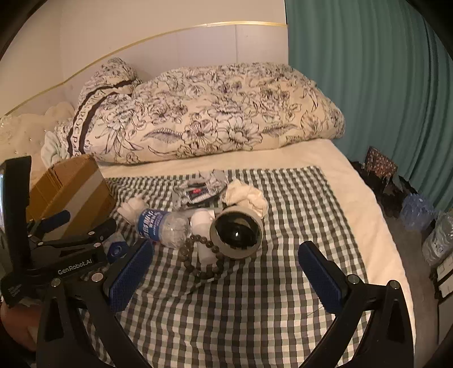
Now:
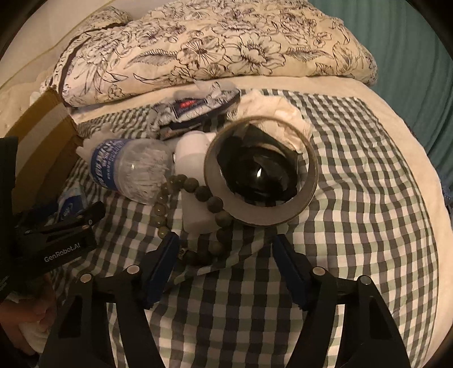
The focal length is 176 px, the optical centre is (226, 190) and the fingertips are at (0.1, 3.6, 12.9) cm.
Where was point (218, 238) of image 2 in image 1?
[217, 265]
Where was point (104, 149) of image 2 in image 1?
[149, 216]
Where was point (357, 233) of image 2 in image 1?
[293, 260]
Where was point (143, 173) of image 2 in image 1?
[173, 232]
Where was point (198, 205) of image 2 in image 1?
[206, 249]
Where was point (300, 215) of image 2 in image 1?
[257, 253]
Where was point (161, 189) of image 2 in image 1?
[185, 241]
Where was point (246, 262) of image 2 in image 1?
[231, 276]
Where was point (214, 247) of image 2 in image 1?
[214, 269]
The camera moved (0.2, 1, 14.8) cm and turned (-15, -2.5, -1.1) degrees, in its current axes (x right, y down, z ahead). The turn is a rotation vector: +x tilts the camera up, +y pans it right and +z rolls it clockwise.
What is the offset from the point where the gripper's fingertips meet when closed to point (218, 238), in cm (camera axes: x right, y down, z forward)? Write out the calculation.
Same point in image 1: (217, 265)
Lens distortion: too large to triangulate
Estimated depth ≈ 12.9 cm
Right of the camera ≈ -0.6 cm
Down from the camera ≈ 3.7 cm
Offset = (right, down, depth) - fingertips = (-0.6, 3.7, 12.9) - (0.1, 3.6, 12.9) = (-0.7, 0.1, 0.0) cm
Would the fingertips close on that exact spot? yes
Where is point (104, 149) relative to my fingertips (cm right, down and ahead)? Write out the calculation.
Same point in image 1: (149, 216)
Lens distortion: too large to triangulate
Estimated depth ≈ 14.5 cm
Right of the camera ≈ -12.5 cm
Down from the camera ≈ -4.2 cm
Offset = (right, down, depth) - fingertips = (-12.5, -4.2, 14.5) - (0.1, 3.6, 12.9) = (-12.6, -7.8, 1.6) cm
Would the fingertips close on that exact spot? no
